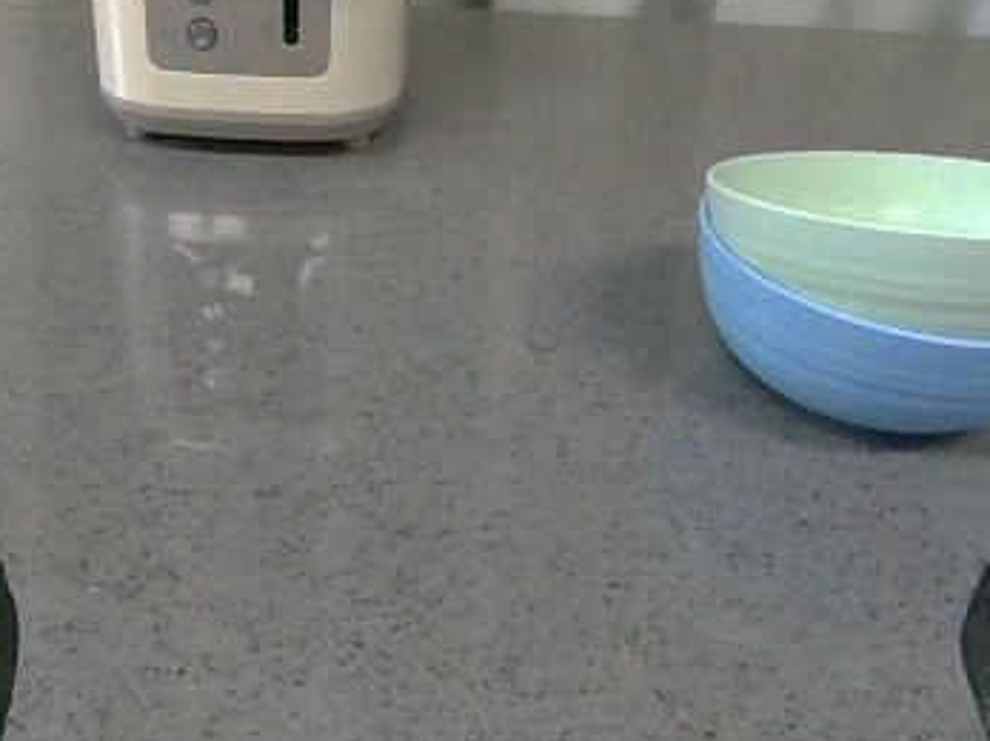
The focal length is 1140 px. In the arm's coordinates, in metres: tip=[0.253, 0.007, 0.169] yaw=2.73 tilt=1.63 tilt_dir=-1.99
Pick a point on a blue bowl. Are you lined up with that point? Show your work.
Blue bowl: at (851, 369)
Going straight down, the gripper lands: below the picture
Offset right in the picture ≈ 0.140 m
Offset up in the picture ≈ 0.222 m
Picture right, in the arm's axes = (cos(yaw), sin(yaw)) = (cos(2.73), sin(2.73)) = (-0.916, 0.400)
Picture up, in the arm's axes = (-sin(yaw), cos(yaw)) = (-0.400, -0.916)
Move = offset right × picture right + offset up × picture up = 0.140 × (-0.916, 0.400) + 0.222 × (-0.400, -0.916) = (-0.217, -0.147) m
Target = tip + move = (0.253, 0.007) + (-0.217, -0.147) = (0.036, -0.140) m
Length of the move = √((-0.217)² + (-0.147)²) = 0.262 m
Lined up (within 0.02 m)? 0.262 ≥ 0.02, so no
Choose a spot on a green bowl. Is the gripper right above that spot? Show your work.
Green bowl: at (908, 240)
Going straight down, the gripper lands: below the picture
Offset right in the picture ≈ 0.142 m
Offset up in the picture ≈ 0.214 m
Picture right, in the arm's axes = (cos(yaw), sin(yaw)) = (cos(2.73), sin(2.73)) = (-0.916, 0.400)
Picture up, in the arm's axes = (-sin(yaw), cos(yaw)) = (-0.400, -0.916)
Move = offset right × picture right + offset up × picture up = 0.142 × (-0.916, 0.400) + 0.214 × (-0.400, -0.916) = (-0.216, -0.139) m
Target = tip + move = (0.253, 0.007) + (-0.216, -0.139) = (0.037, -0.132) m
Length of the move = √((-0.216)² + (-0.139)²) = 0.257 m
Lined up (within 0.02 m)? 0.257 ≥ 0.02, so no
